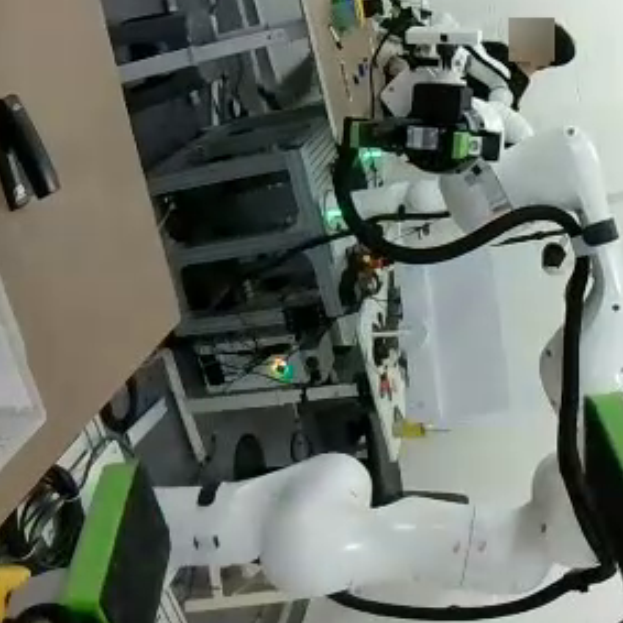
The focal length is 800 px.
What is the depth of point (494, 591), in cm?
89.8
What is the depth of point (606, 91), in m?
3.428
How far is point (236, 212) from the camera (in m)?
2.585
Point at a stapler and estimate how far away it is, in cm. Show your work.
Pixel: (18, 150)
Edges: (1, 97), (34, 196)
Size in pixels = √((34 - 1)² + (196 - 97)²) = 104 px
True size ≈ 10.8 cm
Depth = focal length × true size / size in pixels = 800 × 10.8 / 104 = 83.1 cm
